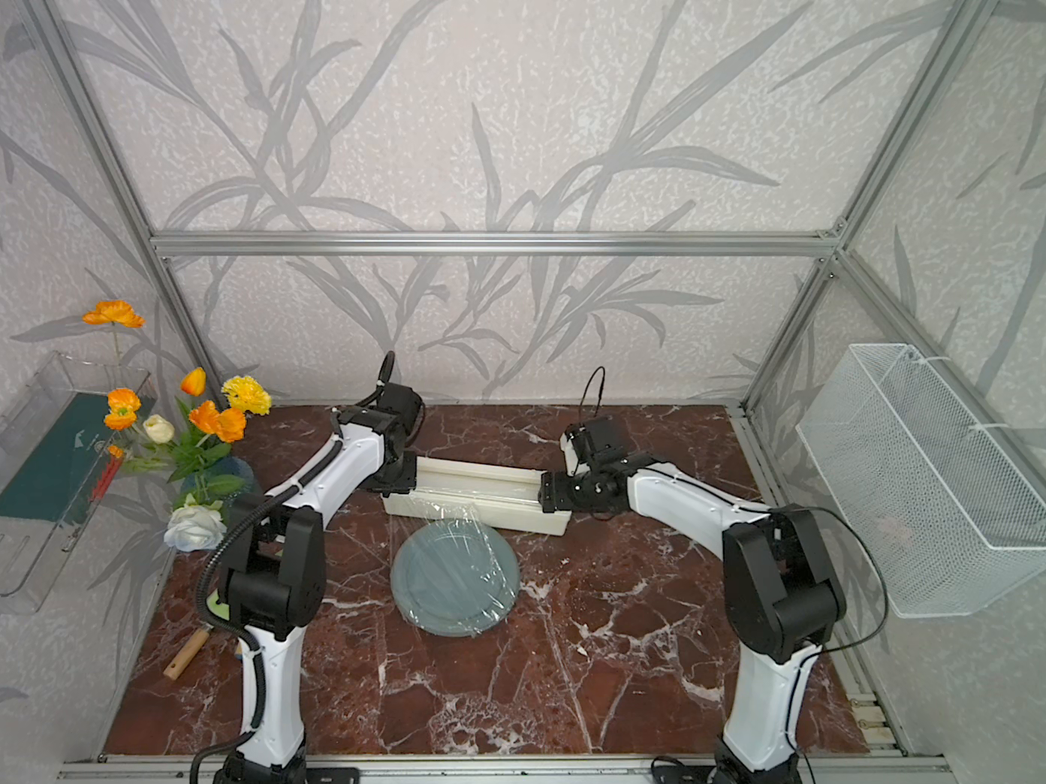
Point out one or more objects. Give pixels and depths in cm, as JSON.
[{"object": "flower bouquet in glass vase", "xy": [200, 456], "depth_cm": 85.4}, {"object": "white wire mesh basket", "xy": [946, 513], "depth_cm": 63.2}, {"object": "red pen", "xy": [110, 473], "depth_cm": 70.8}, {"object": "green garden fork wooden handle", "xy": [194, 643], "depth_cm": 86.8}]
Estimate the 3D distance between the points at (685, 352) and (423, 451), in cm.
59.9
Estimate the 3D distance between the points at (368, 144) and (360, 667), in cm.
81.6
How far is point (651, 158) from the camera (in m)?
0.879
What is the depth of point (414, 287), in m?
1.055
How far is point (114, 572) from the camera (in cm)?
90.0
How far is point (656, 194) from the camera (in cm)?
92.2
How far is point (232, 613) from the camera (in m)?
0.569
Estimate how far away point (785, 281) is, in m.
1.043
